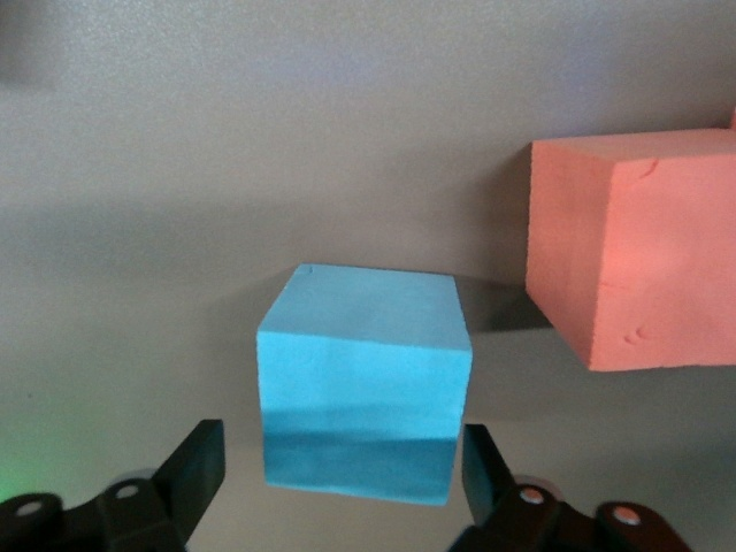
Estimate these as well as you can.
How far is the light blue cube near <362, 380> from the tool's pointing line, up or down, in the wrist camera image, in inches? A correction of 1.5 in up.
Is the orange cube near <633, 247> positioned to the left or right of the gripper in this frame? Right, judging by the image.
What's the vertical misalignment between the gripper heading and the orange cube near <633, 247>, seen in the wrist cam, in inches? 3.0 in up in the tool frame.
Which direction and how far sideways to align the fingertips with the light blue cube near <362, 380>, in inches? Best guess: 0.3 in right.
